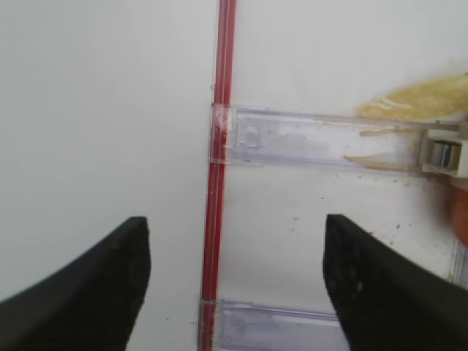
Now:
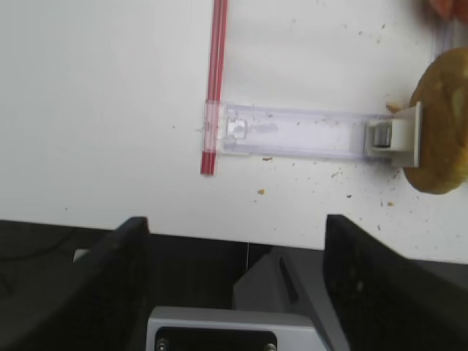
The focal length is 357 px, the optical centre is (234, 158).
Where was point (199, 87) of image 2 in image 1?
[193, 282]
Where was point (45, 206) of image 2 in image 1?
out of view
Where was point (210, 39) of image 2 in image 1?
[203, 234]
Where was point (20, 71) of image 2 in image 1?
[9, 261]
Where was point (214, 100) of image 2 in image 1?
[209, 296]
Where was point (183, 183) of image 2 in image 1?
out of view
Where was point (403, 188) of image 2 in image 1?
out of view
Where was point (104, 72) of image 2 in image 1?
hidden
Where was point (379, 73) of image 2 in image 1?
hidden
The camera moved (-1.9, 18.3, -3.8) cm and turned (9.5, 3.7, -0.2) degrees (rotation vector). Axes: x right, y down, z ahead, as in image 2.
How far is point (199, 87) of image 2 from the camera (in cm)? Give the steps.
Same point in image 1: (193, 282)
Lens distortion: small
With the camera's turn undone = (193, 282) rotated by (-9.5, -3.7, 0.2) degrees = (165, 355)
Parallax in y = 355 − 87 = 268 px
Pixels from centre = 355 − 158 = 197 px
Depth = (focal length × move down − pixels from centre × move ahead) / parallax = (357 × 18.3 − 197 × (-3.8)) / 268 = (6533.1 − (-748.6)) / 268 = 7281.7 / 268 = 27.2 cm
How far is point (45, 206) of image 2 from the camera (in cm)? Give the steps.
Same point in image 1: out of view, so can't triangulate
Estimated depth ≈ 27.6 cm
